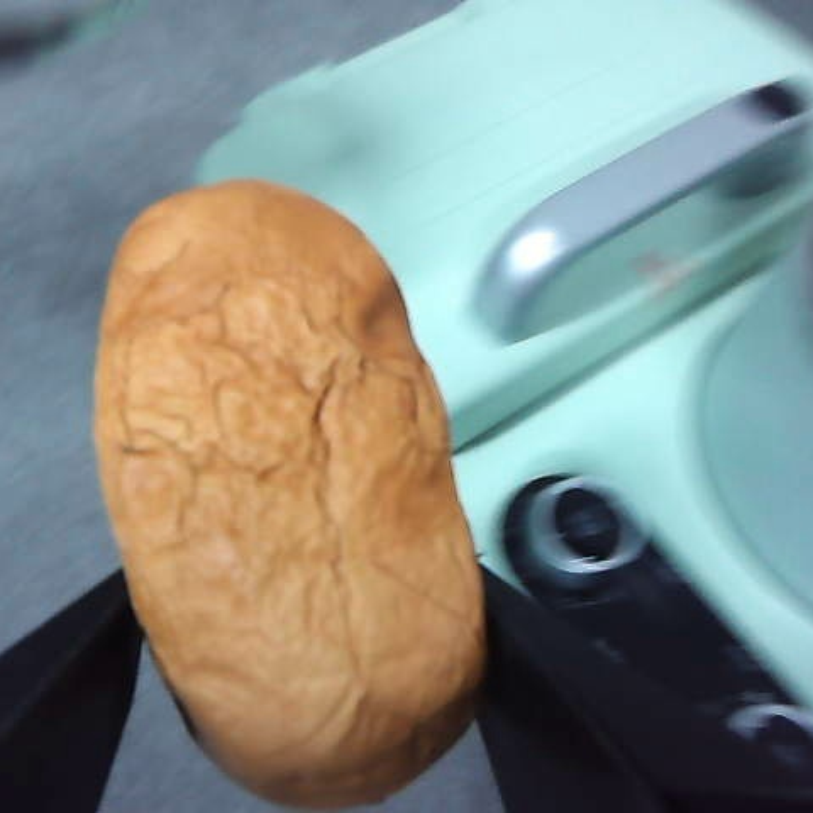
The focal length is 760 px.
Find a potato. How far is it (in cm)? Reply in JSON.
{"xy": [285, 492], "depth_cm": 9.5}
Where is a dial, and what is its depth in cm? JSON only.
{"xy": [576, 530], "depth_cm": 24.5}
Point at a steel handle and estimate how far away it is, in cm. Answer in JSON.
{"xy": [625, 210], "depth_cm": 24.2}
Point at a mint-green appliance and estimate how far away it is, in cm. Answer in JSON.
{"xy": [590, 204], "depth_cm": 24.2}
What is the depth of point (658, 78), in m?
0.32
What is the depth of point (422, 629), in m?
0.09
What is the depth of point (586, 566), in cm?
23.9
